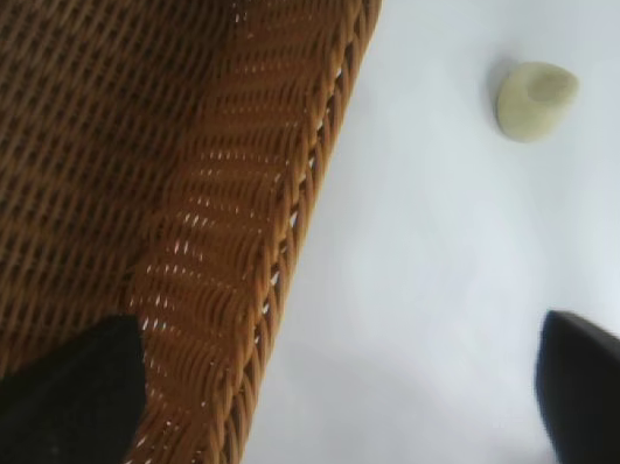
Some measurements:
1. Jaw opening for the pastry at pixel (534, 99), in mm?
49 millimeters
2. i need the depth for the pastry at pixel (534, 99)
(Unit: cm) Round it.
43 centimeters
